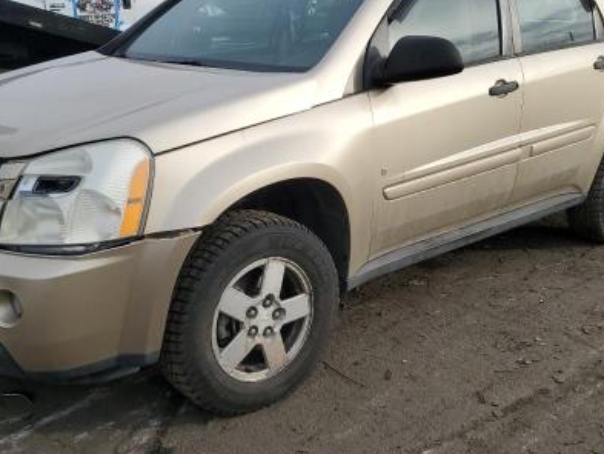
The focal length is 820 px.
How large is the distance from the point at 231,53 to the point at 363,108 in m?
0.74

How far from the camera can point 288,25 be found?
3.74 meters

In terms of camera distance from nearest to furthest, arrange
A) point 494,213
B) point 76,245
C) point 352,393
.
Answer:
point 76,245 → point 352,393 → point 494,213

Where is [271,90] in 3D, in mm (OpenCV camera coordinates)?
(-118, -525, 3153)

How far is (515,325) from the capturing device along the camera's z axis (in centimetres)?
408

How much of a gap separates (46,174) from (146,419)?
1061 millimetres

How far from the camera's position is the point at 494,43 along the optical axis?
162 inches

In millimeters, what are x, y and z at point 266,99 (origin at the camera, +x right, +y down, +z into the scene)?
(-134, -483, 3111)

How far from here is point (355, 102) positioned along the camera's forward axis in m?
3.39

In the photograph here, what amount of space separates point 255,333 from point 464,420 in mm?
871

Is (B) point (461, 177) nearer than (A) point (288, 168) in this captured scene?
No

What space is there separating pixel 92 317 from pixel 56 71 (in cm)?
159

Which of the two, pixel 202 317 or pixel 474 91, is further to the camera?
pixel 474 91

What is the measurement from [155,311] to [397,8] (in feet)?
5.74

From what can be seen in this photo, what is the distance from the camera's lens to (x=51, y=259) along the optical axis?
8.57 ft

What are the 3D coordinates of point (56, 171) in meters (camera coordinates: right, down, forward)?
(-0.81, -0.18, 2.68)

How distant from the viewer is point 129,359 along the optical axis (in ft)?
9.25

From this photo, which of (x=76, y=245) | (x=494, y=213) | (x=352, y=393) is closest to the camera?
(x=76, y=245)

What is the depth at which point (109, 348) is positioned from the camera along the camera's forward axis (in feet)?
9.08

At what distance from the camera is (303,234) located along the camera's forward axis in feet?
10.4

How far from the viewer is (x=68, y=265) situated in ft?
8.54

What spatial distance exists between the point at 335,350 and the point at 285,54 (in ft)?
4.42

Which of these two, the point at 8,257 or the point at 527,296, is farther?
the point at 527,296
